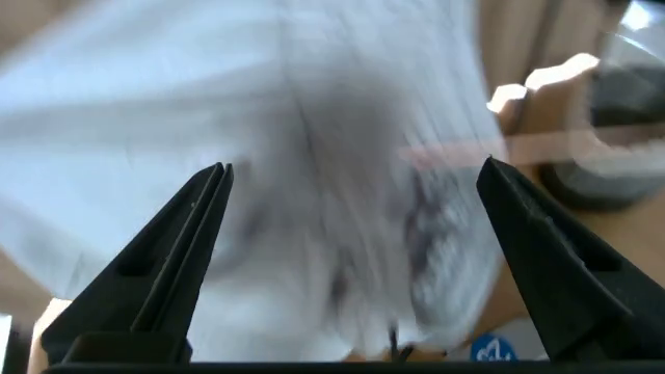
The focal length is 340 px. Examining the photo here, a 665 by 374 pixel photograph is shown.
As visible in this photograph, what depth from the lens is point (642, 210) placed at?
101.0 cm

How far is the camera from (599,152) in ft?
2.706

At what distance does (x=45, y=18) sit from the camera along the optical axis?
65.0 cm

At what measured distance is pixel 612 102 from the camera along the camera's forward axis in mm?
1006

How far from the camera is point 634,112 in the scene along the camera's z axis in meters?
0.992

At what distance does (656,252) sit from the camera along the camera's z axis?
37.76 inches
